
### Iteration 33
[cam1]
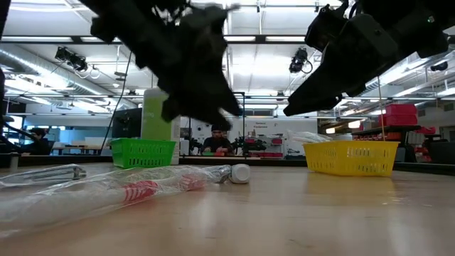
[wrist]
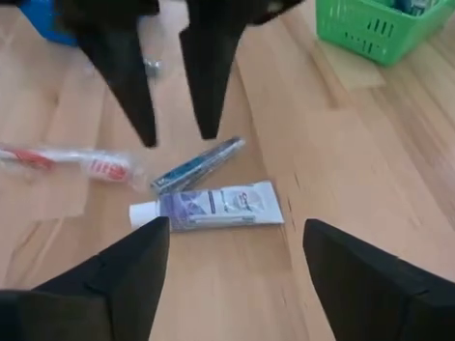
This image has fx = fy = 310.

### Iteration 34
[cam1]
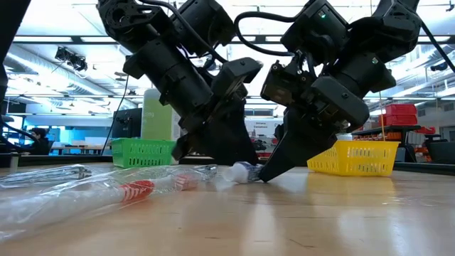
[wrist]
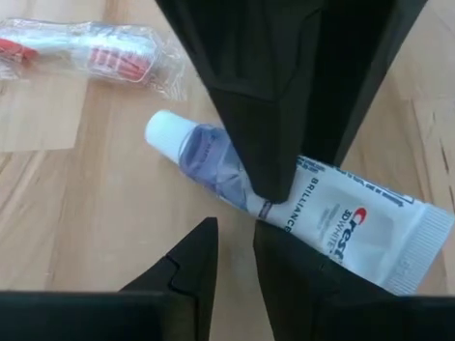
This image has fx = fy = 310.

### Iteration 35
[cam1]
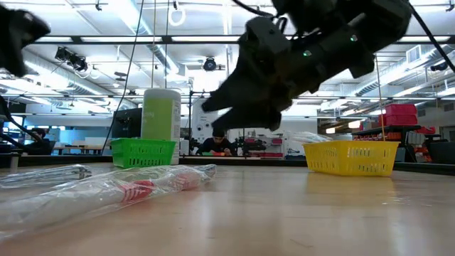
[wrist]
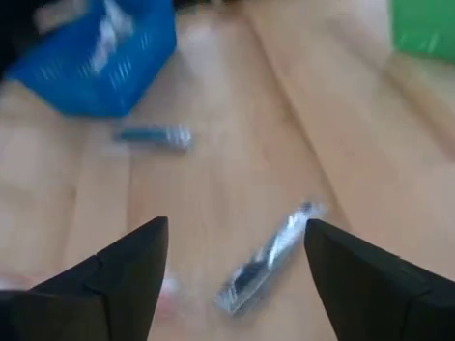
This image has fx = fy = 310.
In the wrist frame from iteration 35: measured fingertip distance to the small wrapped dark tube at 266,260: 7 cm
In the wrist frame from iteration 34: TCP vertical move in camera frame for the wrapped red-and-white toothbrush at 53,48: Up
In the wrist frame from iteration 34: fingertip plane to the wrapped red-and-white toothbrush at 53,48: 8 cm
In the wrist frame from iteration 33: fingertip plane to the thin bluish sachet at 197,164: 13 cm
